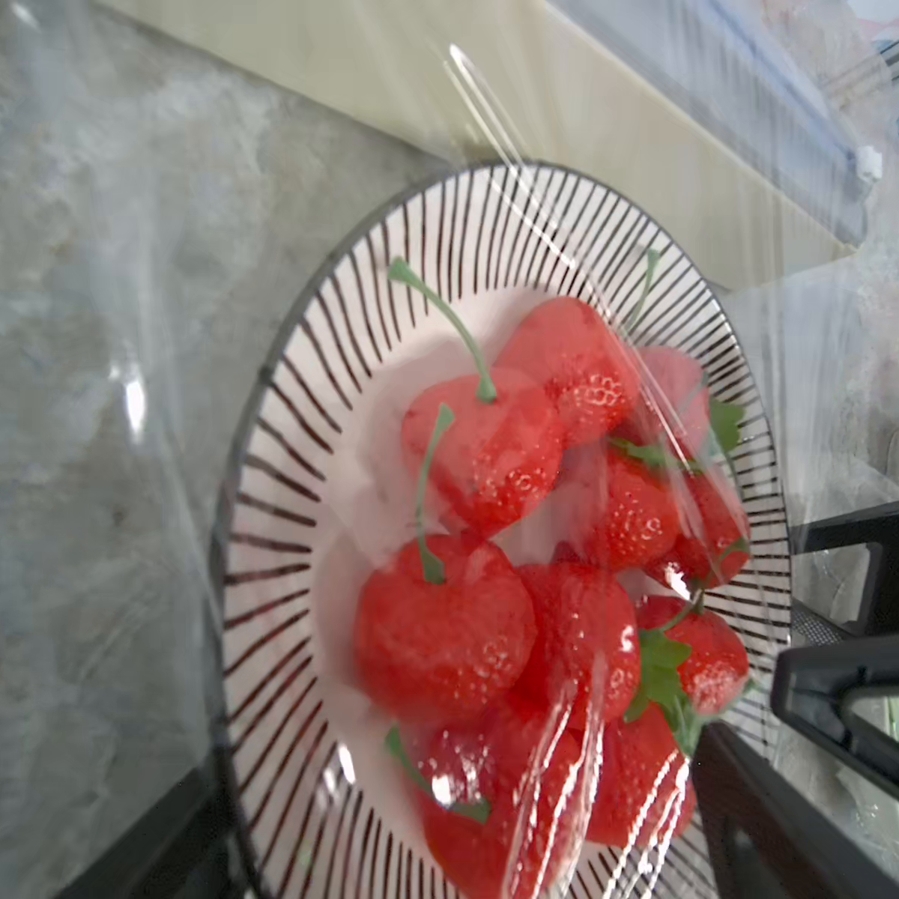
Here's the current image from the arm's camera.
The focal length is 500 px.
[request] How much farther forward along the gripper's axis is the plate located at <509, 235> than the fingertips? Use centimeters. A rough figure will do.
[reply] 8
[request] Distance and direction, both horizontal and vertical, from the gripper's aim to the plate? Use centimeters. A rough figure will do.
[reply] right by 1 / up by 8
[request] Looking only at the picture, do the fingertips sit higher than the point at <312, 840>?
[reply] yes
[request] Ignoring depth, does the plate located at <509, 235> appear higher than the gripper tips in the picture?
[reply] yes
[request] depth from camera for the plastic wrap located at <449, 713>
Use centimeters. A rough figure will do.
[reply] 10
